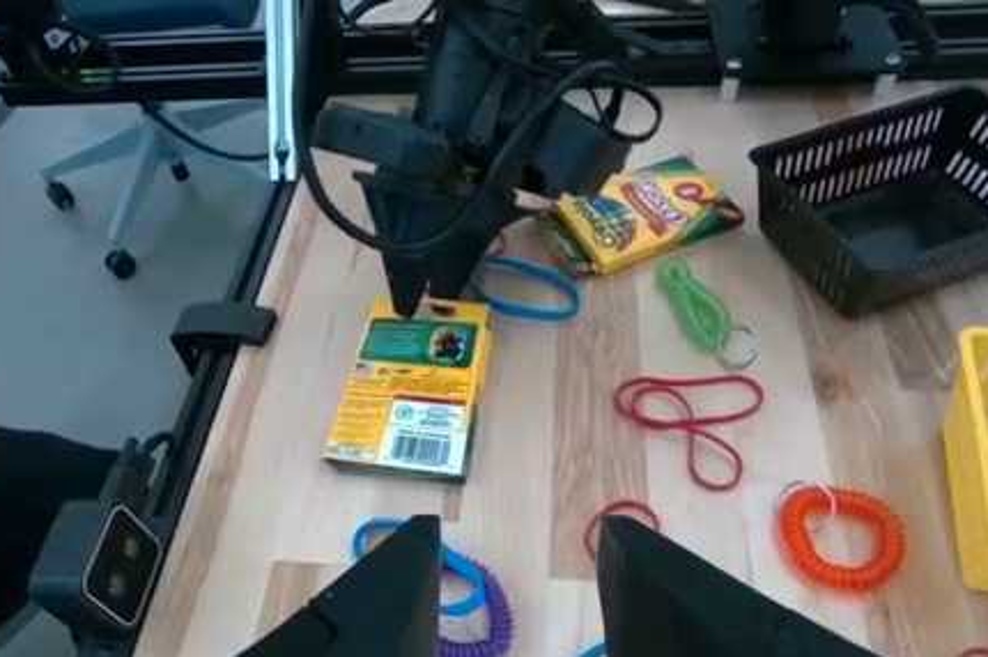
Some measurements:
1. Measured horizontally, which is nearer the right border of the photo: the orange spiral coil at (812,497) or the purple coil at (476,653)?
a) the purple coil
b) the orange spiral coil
b
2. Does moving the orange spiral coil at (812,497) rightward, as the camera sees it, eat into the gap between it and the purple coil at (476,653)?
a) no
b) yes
a
